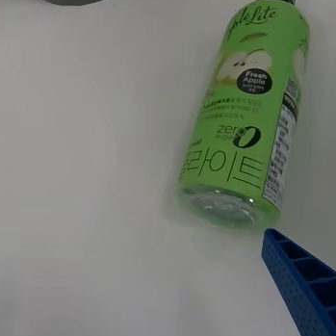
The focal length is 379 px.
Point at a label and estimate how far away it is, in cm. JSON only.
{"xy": [246, 107], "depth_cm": 22.6}
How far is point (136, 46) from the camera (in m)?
0.366
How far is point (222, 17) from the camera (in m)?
0.359
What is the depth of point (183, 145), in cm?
29.5
